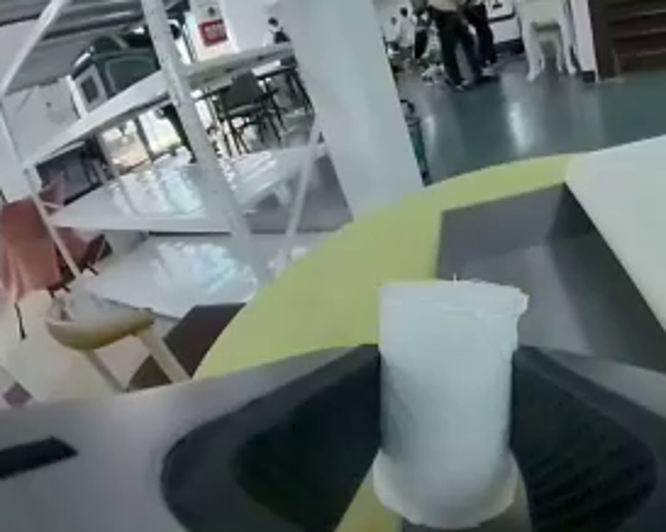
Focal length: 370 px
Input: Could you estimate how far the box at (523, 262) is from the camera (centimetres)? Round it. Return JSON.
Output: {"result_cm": 28}
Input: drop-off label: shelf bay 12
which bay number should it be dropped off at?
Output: bay 12
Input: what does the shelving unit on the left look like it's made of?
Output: white painted metal
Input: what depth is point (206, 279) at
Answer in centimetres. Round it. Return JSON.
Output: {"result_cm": 194}
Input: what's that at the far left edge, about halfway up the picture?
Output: a reddish-pink chair
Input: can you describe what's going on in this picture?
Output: a gripper with dark ridged fingers is holding a whitish cylindrical object over a table with a yellow-green surface. behind it there's a white shelving unit, some chairs and a white pillar in a large indoor room. a few people are standing in the background near the top.
